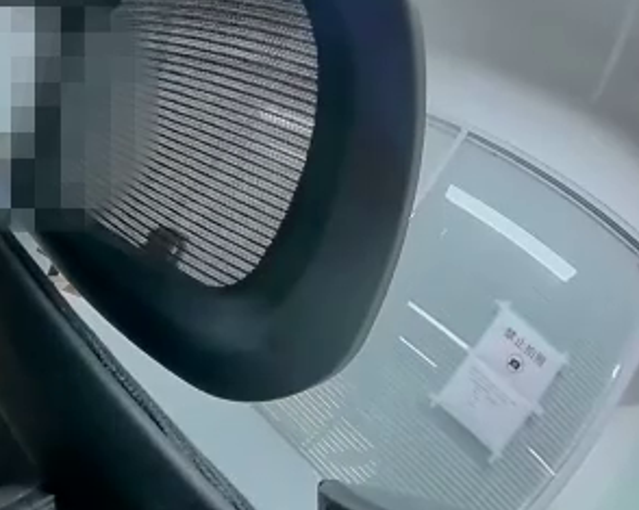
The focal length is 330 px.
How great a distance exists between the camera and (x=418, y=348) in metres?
1.307

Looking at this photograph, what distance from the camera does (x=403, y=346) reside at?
1.316m

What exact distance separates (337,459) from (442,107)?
5.635 ft

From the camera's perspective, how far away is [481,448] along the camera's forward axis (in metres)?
1.134

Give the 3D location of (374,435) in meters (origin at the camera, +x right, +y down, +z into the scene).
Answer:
(0.251, 0.666, 1.192)

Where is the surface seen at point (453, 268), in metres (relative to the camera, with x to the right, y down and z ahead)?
(0.546, 0.039, 1.421)

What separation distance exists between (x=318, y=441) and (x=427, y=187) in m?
1.185

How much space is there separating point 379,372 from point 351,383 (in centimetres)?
11.7

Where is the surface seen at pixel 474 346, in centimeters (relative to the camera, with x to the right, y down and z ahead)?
(61.2, 31.9, 128.6)

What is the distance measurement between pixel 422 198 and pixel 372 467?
1.135 m

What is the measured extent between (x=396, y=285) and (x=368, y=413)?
1.712ft

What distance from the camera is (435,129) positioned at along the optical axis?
1.710m

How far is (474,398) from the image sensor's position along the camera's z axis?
1.211 meters

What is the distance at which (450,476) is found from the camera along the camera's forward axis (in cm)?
110.7

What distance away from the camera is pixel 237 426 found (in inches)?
45.22

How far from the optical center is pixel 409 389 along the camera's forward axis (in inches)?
49.12

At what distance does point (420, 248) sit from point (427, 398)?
599 millimetres

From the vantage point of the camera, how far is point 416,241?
1484mm
